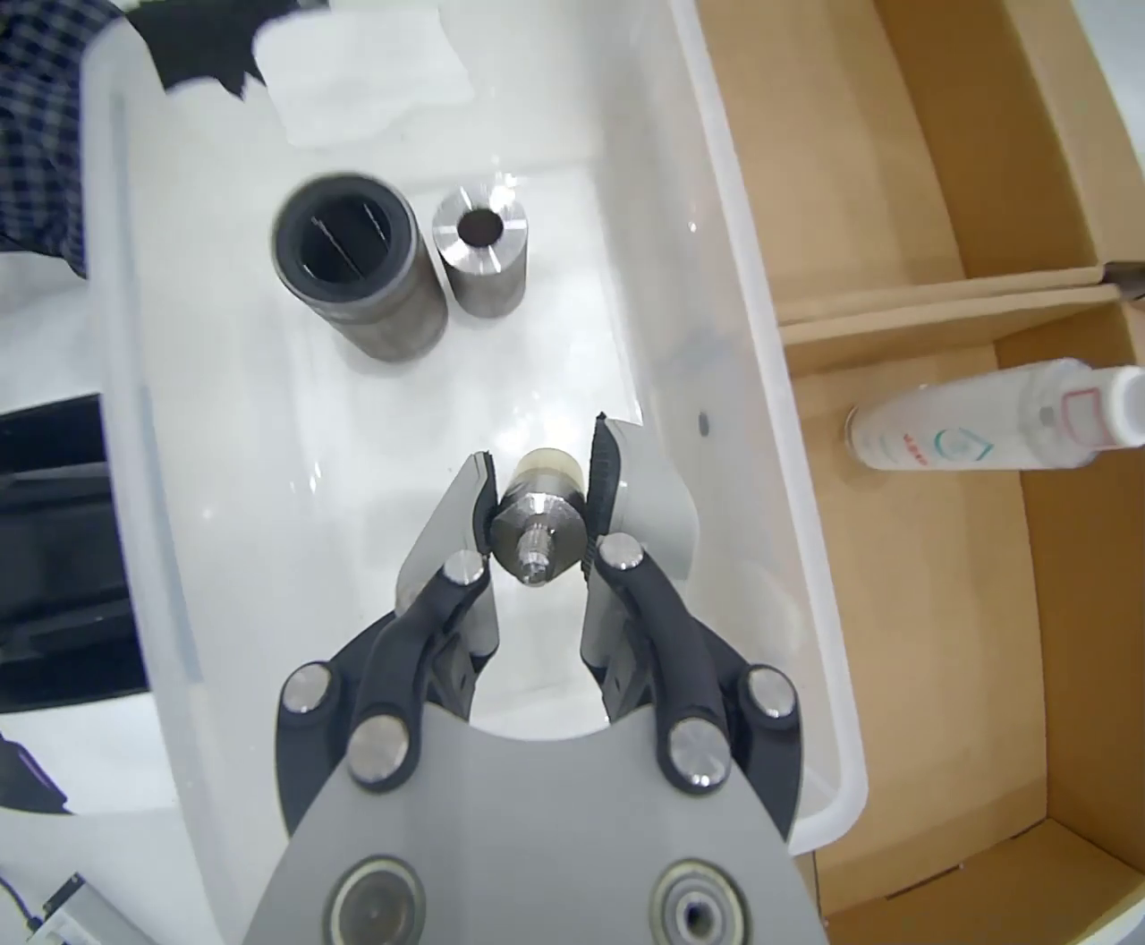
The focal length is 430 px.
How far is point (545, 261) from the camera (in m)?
0.222
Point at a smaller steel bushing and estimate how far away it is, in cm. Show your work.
Location: (482, 251)
Edge pixels: (465, 187), (509, 312)
Apparent size = sqrt((509 - 465)^2 + (312 - 187)^2) = 133 px
Actual size ≈ 5.6 cm
Distance from the camera = focal length * actual size / apparent size = 430 * 5.6 / 133 = 18.1 cm
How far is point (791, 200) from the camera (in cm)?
23.1
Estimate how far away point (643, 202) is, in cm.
18.5
